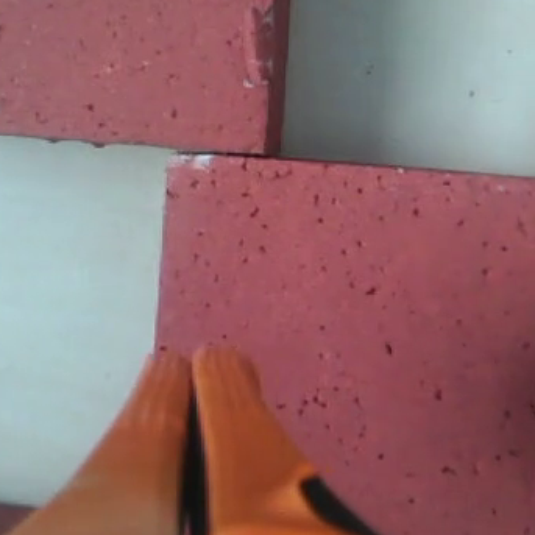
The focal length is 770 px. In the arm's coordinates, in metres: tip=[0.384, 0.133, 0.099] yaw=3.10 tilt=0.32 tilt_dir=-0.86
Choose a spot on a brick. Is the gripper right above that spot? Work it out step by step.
Brick: pixel (99, 2)
Where the gripper would land: (255, 300)
Offset right in the image ≈ -0.042 m
Offset up in the image ≈ 0.071 m
Image right, in the arm's axes = (cos(yaw), sin(yaw)) = (cos(3.10), sin(3.10)) = (-0.999, 0.042)
Image up, in the arm's axes = (-sin(yaw), cos(yaw)) = (-0.042, -0.999)
Move = offset right * image right + offset up * image up = -0.042 * (-0.999, 0.042) + 0.071 * (-0.042, -0.999) = (0.039, -0.073) m
New position = tip + move = (0.384, 0.133) + (0.039, -0.073) = (0.423, 0.060) m
Distance to move = sqrt(0.039^2 + (-0.073)^2) = 0.083 m
Lined up (within 0.02 m)? 0.083 >= 0.02, so no
